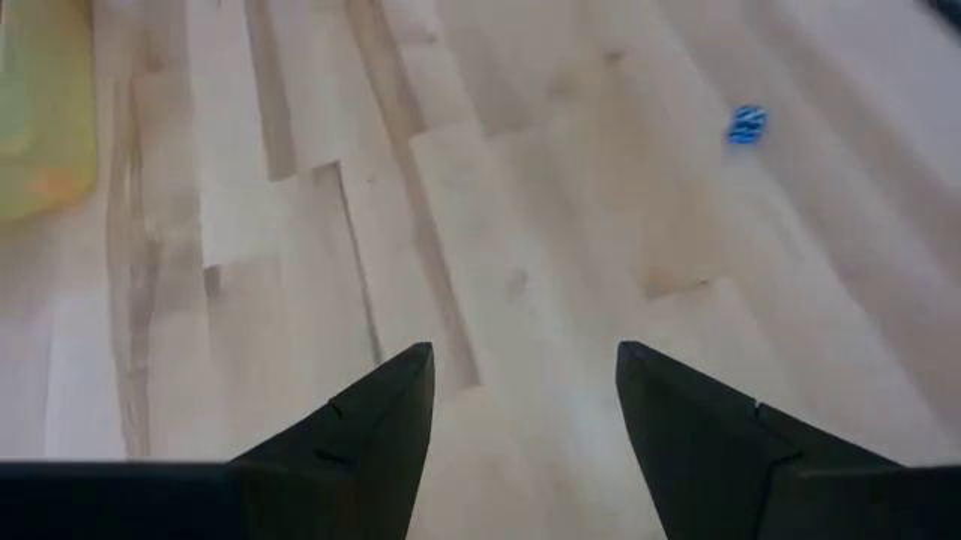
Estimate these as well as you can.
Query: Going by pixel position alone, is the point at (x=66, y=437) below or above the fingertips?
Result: below
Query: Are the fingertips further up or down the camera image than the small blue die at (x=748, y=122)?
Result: down
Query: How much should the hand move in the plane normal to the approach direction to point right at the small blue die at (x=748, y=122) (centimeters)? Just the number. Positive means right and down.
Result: +13, -4
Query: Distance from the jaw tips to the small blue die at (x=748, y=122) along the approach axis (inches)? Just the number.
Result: 7
